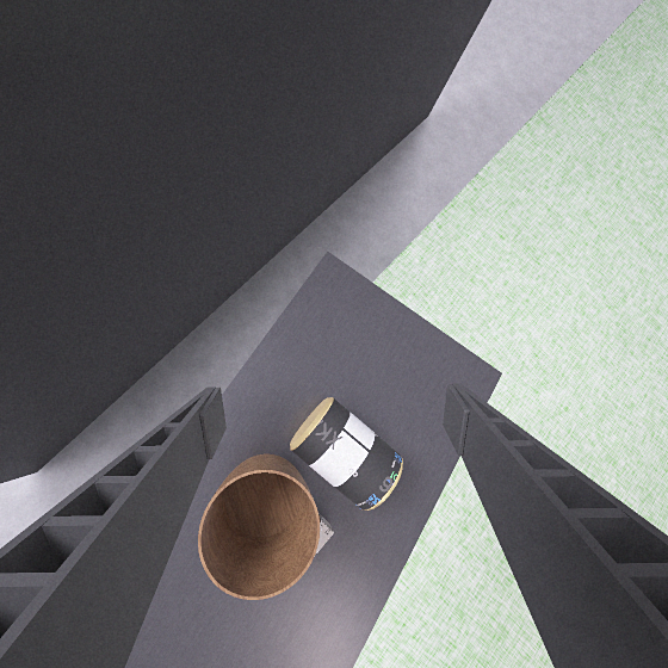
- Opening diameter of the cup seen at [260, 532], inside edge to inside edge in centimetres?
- roughly 9.5 centimeters
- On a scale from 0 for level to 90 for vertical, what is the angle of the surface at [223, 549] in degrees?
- roughly 89°
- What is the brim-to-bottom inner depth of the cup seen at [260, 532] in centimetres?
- roughly 11.6 centimeters
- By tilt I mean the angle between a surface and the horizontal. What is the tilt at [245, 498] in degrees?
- roughly 0°
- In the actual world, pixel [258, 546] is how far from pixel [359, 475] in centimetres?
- roughly 13.6 centimeters
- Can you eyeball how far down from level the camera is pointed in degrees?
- roughly 75°
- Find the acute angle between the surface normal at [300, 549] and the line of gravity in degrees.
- roughly 89°
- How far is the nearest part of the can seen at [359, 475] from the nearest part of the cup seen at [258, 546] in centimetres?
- roughly 1.1 centimeters
